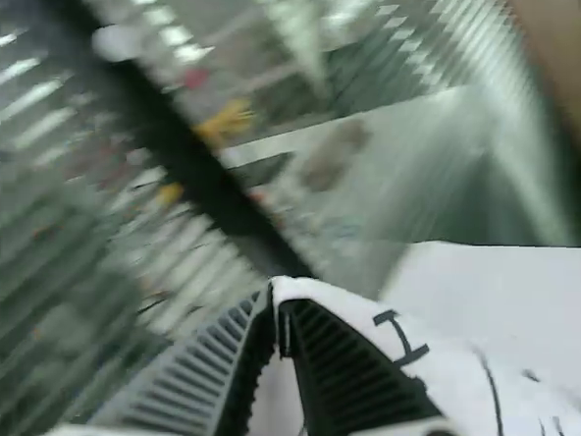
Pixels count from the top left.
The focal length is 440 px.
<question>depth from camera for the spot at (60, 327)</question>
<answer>0.418 m</answer>
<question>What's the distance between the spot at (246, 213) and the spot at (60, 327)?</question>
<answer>0.208 m</answer>
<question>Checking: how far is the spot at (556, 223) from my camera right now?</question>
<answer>0.960 m</answer>
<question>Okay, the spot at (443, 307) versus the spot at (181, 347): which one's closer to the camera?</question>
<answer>the spot at (181, 347)</answer>
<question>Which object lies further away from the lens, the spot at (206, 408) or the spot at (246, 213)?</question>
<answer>the spot at (246, 213)</answer>
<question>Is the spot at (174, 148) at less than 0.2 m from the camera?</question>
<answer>no</answer>
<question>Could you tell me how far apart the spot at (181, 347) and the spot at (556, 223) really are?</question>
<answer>1.053 m</answer>
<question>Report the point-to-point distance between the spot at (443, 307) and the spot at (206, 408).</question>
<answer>0.495 m</answer>
